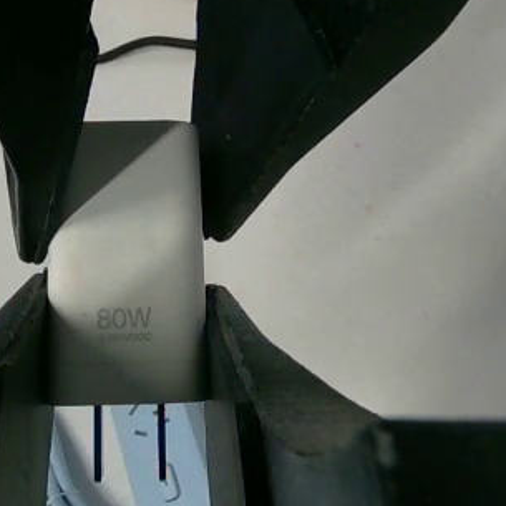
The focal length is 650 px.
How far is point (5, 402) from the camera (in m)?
0.089
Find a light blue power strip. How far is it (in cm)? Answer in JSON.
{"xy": [175, 505], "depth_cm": 32.9}
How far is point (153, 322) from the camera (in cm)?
12.2
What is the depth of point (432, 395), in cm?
31.9
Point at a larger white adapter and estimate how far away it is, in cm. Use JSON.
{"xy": [126, 297], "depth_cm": 12.3}
